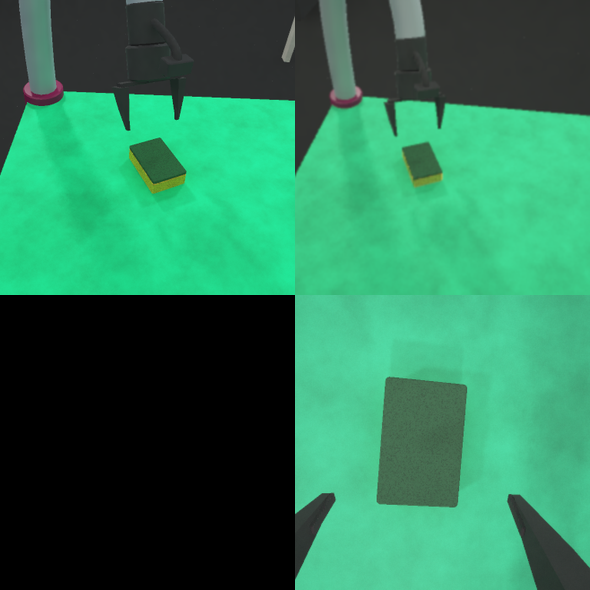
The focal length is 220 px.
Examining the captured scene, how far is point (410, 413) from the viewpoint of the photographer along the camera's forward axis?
181mm

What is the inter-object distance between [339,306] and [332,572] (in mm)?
248

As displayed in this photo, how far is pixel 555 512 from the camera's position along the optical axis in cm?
23.8

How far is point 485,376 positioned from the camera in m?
0.22

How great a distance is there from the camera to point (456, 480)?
18.9 cm

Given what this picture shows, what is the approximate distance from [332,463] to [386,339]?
0.415 ft

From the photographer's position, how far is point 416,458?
184 mm

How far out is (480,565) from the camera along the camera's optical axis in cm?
23.1

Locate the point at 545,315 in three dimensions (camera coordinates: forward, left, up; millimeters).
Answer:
(224, -105, 128)

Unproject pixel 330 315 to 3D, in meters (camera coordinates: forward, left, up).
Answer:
(0.199, 0.103, 0.116)

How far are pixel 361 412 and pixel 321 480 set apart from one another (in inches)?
2.87

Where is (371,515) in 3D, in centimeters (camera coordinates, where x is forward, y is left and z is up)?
(21.5, 6.8, -7.0)

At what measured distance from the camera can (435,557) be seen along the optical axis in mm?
225

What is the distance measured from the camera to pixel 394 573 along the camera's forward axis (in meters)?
0.22

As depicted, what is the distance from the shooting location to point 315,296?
0.20 metres
